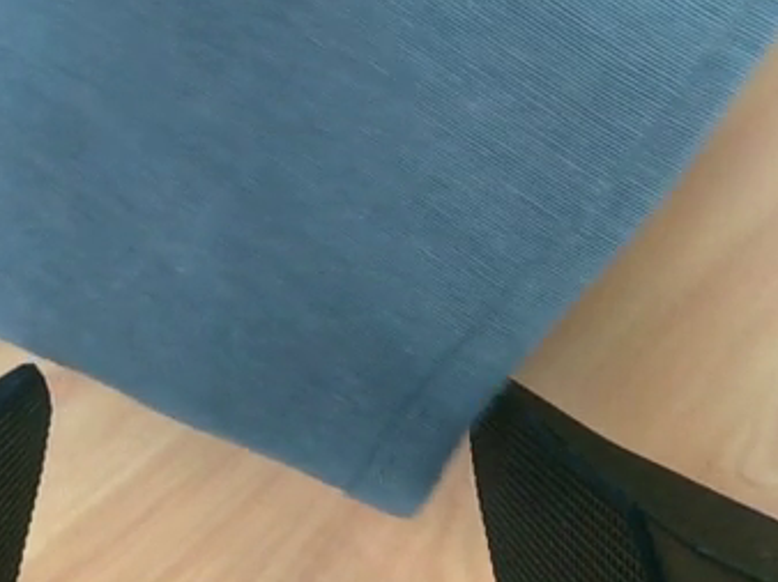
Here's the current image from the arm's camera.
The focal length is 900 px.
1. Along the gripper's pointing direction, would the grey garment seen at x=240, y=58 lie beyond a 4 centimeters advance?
No
